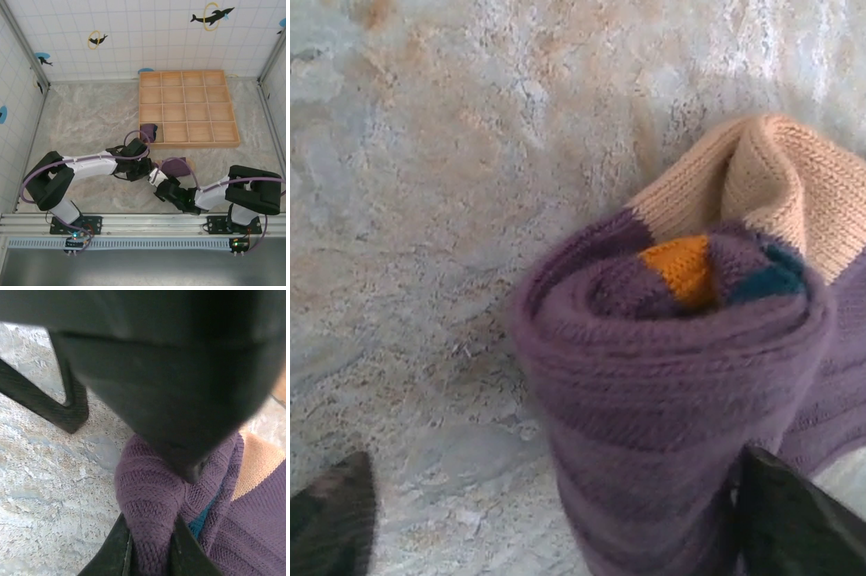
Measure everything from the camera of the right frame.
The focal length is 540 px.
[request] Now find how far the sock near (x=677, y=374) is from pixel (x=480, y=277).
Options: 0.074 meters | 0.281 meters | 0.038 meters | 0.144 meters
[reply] 0.038 meters
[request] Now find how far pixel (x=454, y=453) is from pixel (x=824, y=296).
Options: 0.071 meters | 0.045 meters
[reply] 0.071 meters
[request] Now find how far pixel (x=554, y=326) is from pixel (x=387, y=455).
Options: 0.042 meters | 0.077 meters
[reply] 0.042 meters
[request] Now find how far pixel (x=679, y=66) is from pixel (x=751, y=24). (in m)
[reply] 0.018 meters
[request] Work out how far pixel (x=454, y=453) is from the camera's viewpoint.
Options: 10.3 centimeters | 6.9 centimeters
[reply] 10.3 centimeters
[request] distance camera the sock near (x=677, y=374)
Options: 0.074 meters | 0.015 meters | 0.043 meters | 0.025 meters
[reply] 0.074 meters
